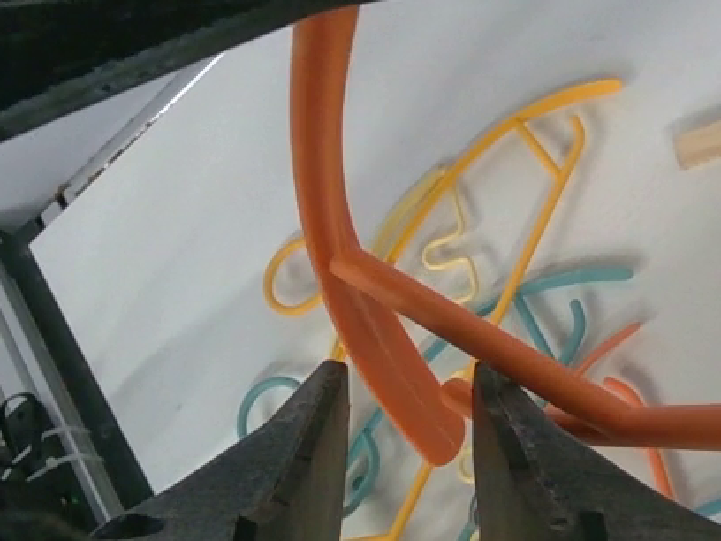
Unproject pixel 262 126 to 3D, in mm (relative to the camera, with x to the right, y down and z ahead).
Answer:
(-77, -115, 621)

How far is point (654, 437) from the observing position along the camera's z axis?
0.403 ft

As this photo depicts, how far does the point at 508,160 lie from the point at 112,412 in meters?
0.364

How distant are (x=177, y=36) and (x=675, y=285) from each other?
1.408ft

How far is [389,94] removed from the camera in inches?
22.74

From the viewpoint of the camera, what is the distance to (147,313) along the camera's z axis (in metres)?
0.616

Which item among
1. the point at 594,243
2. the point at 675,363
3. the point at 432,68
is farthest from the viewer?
the point at 432,68

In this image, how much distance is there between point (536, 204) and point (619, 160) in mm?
60

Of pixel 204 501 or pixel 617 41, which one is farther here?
pixel 617 41

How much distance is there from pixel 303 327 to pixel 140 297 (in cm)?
15.5

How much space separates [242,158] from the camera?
621 millimetres

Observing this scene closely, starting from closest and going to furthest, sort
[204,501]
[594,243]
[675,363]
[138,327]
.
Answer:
[204,501], [675,363], [594,243], [138,327]

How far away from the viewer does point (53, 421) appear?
0.617 meters

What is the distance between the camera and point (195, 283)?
60.3 cm

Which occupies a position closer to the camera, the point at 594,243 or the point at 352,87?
the point at 594,243

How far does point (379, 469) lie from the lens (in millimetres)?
487

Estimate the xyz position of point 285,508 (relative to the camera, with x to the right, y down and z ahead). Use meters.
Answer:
(-0.008, 0.025, 0.079)

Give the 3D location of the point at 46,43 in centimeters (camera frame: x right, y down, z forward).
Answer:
(-2.7, -2.0, 6.8)

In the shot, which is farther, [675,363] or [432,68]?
[432,68]

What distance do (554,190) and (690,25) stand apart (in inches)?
5.72

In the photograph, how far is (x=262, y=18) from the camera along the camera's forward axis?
6.9cm

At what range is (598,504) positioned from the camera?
7.8cm

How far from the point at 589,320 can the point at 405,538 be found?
177 millimetres
